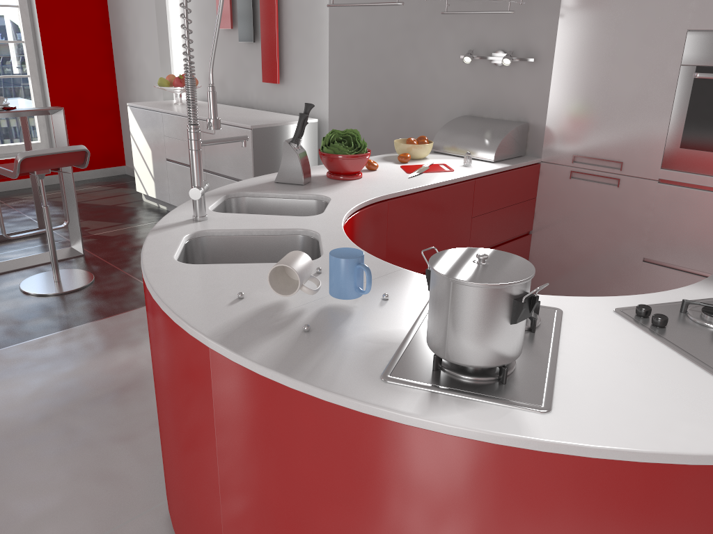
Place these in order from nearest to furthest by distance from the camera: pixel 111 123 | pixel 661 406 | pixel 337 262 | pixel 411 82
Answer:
pixel 661 406
pixel 337 262
pixel 411 82
pixel 111 123

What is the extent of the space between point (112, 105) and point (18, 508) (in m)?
5.30

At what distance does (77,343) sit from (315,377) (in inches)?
92.9

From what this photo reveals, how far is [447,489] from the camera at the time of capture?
3.41ft

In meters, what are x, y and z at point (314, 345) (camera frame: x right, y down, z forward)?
(-0.08, 0.16, 1.24)

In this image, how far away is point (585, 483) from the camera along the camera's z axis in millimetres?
971

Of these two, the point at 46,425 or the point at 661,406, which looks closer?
the point at 661,406

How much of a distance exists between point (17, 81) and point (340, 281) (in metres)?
5.81

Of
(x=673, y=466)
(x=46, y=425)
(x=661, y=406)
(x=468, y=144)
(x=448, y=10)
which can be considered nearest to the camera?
(x=673, y=466)

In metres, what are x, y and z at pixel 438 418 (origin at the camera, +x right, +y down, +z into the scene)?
(0.13, 0.25, 1.01)

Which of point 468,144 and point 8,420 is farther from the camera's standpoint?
point 468,144

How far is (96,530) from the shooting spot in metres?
1.93

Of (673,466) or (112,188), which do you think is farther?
(112,188)

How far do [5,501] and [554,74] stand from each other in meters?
2.96

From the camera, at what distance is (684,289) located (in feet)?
5.12

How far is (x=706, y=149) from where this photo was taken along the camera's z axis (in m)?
2.69

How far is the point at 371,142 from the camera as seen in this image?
4.08m

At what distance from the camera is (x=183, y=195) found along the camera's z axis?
5.05 m

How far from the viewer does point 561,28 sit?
3012mm

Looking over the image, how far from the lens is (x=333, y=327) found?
4.32ft

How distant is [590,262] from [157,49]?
443cm

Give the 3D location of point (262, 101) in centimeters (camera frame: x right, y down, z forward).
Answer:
(-78, -137, 513)

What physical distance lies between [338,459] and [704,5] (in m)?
2.52
